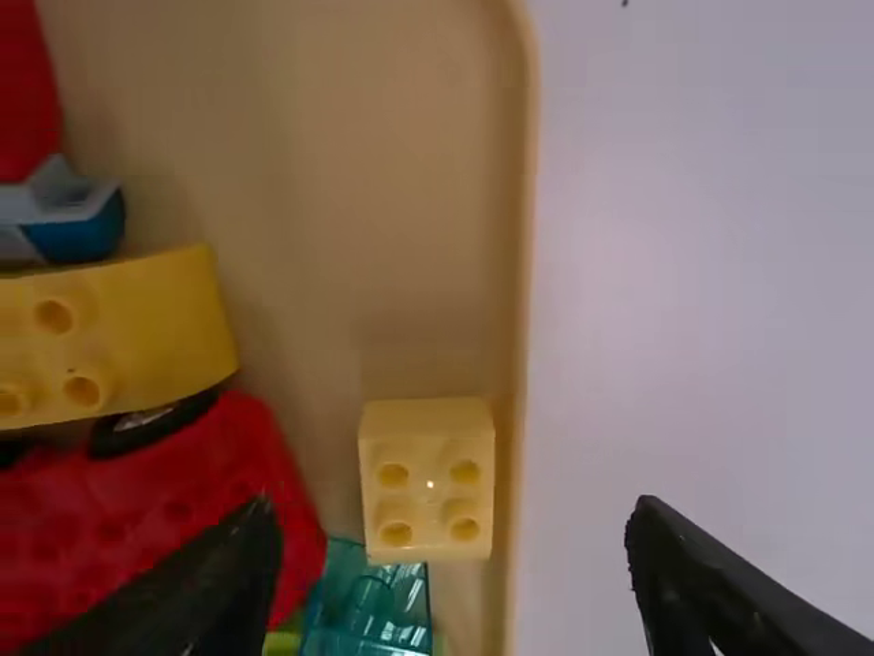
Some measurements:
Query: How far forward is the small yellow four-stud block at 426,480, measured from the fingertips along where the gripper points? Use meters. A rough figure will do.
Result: 0.03 meters
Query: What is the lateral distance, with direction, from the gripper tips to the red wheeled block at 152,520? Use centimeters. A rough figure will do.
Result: Left 6 centimeters
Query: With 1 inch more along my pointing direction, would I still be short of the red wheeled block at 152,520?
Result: No
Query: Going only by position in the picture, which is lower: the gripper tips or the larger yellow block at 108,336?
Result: The gripper tips
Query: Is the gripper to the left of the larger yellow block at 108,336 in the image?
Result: No
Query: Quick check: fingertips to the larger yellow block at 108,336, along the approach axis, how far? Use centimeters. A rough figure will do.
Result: 3 centimeters
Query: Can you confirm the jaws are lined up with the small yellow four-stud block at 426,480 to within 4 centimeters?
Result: Yes
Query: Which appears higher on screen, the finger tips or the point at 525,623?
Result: The finger tips
